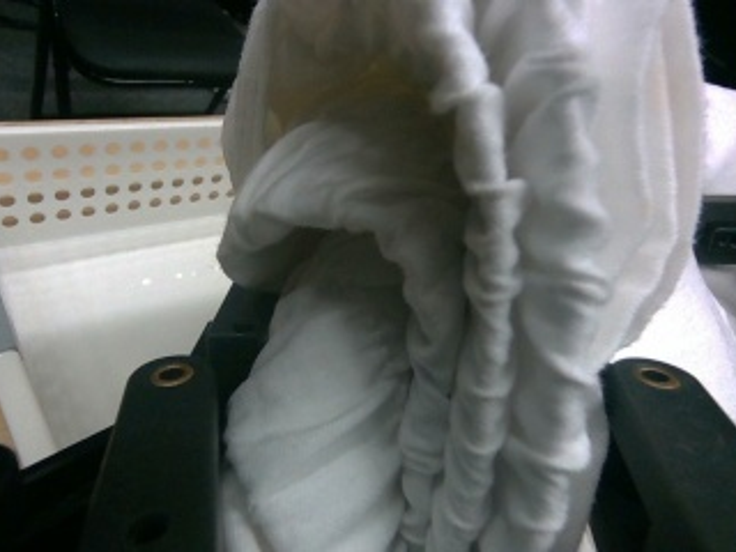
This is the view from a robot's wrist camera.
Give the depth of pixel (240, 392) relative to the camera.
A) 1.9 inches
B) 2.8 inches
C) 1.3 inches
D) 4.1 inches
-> B) 2.8 inches
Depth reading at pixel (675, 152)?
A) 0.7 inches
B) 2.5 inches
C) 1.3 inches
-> B) 2.5 inches
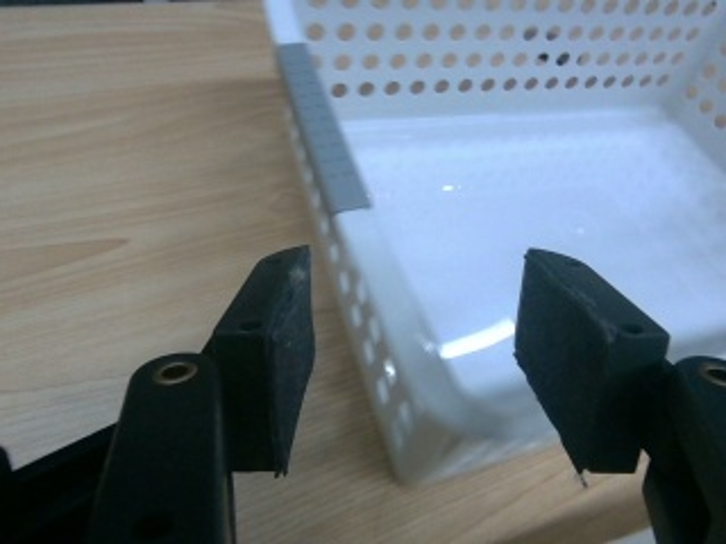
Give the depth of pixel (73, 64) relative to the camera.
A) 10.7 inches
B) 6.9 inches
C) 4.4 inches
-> A) 10.7 inches
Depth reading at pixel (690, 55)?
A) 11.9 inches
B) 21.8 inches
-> A) 11.9 inches
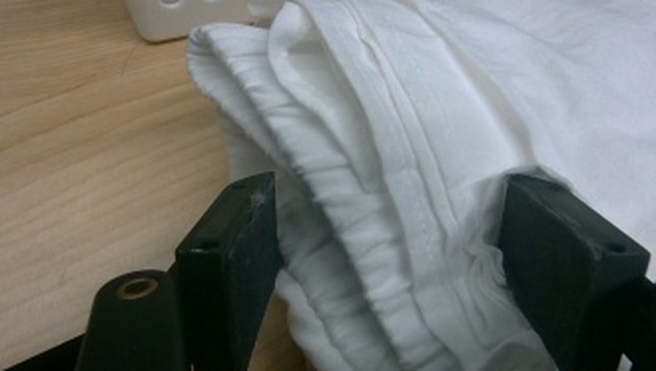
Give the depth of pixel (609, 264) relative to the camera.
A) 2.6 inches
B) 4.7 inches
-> A) 2.6 inches
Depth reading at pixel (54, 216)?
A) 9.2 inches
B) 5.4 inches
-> B) 5.4 inches
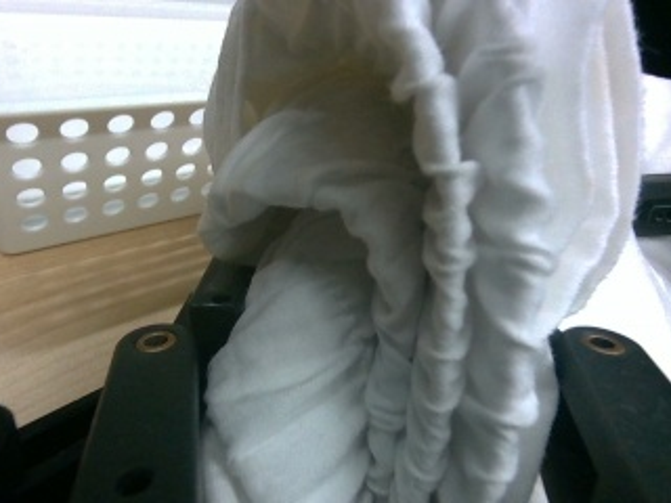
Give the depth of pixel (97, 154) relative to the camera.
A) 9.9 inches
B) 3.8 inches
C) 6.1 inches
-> C) 6.1 inches
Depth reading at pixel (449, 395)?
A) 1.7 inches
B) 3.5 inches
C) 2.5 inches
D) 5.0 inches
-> C) 2.5 inches
